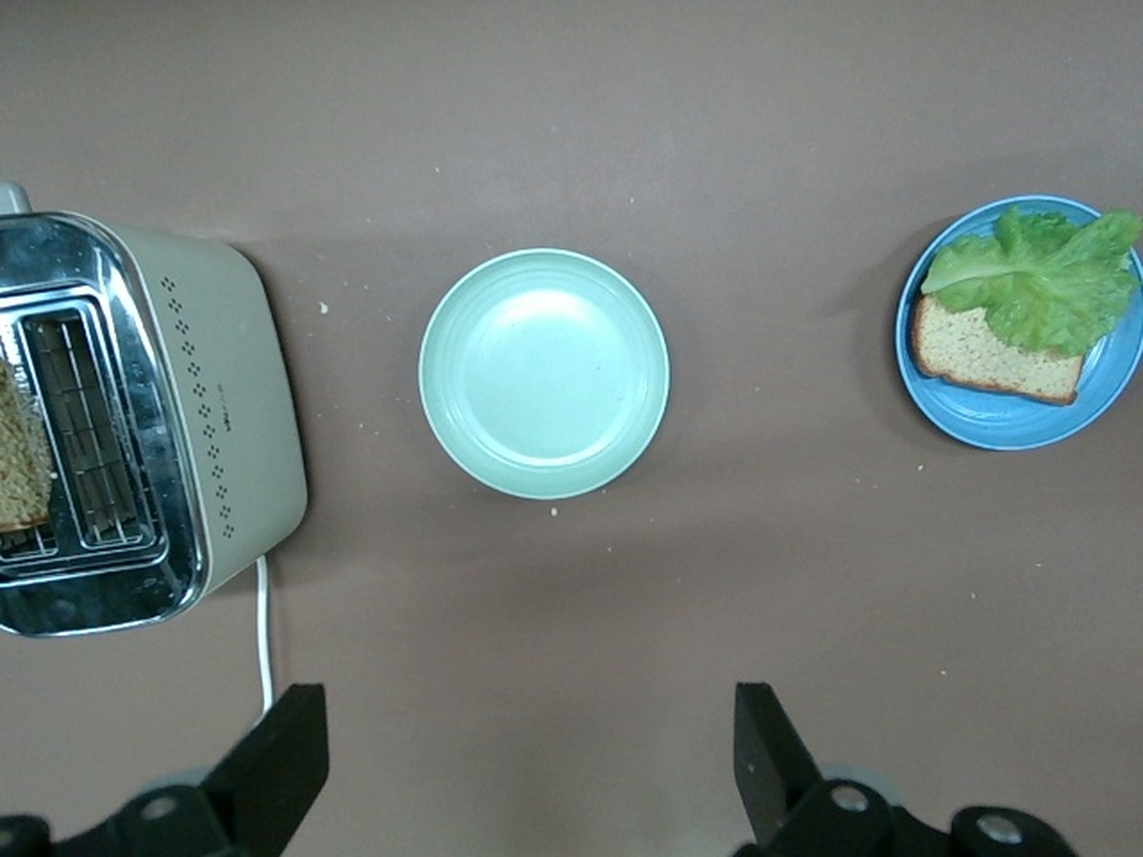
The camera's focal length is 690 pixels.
From the camera's view, does putting your hand on the left side of the lettuce and pushing move the lettuce toward the toaster?
Answer:
no
A crop window is centered on the lettuce. To re-center it on the toaster, which way should it slide, left or right?
Answer:
left
